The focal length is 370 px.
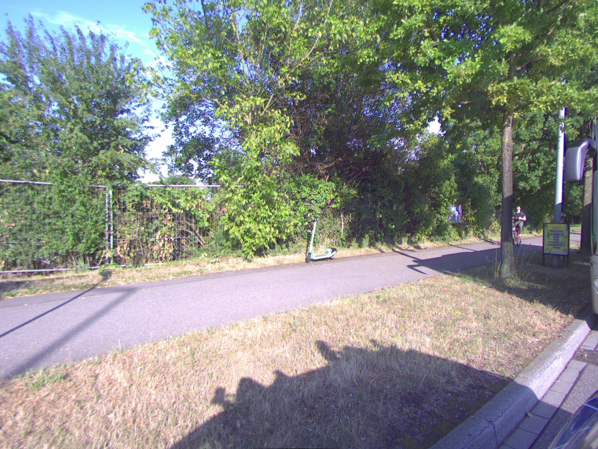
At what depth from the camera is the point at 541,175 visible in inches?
533

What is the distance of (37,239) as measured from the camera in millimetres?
7936

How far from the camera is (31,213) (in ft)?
25.3

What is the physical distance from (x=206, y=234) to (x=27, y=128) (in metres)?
4.44

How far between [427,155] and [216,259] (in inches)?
381

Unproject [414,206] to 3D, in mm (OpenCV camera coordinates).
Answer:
(4624, -704, 14865)

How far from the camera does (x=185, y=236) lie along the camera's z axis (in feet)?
32.9

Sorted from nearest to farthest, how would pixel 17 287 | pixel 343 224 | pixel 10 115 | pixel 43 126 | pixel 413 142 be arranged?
pixel 17 287 < pixel 43 126 < pixel 10 115 < pixel 343 224 < pixel 413 142

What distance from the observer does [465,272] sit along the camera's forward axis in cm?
872

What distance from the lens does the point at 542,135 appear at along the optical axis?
15.7 metres

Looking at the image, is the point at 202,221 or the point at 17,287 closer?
the point at 17,287

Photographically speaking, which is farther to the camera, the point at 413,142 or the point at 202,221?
the point at 413,142

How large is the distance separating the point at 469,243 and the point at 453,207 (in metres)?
1.84

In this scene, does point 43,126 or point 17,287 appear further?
point 43,126

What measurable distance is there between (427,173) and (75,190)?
12.1 m

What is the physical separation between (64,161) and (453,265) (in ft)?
31.5

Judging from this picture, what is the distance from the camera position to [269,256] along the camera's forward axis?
9.50 metres

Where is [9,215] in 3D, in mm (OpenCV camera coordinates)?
(-5845, -169, 7474)

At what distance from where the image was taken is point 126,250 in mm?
8717

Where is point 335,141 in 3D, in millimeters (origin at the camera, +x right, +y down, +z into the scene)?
(1164, -2529, 11715)

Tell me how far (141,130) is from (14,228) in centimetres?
331

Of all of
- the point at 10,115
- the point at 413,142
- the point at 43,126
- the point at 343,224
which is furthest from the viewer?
the point at 413,142

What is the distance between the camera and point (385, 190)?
13865 millimetres
